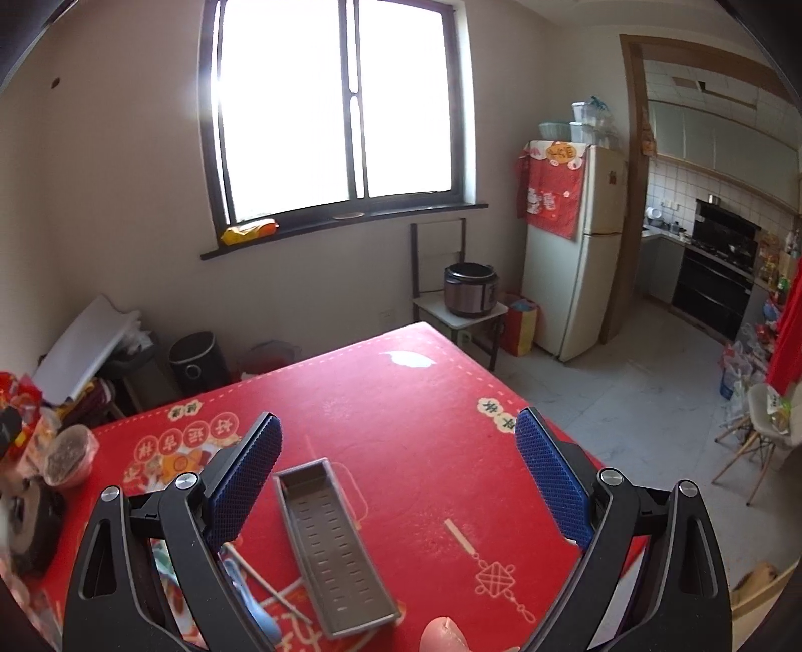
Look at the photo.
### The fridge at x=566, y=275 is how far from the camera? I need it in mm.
About 1589 mm

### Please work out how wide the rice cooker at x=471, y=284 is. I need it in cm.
About 26.0 cm

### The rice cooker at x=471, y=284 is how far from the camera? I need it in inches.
About 55.2 in

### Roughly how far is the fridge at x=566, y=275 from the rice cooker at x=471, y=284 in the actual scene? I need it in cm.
About 67.7 cm

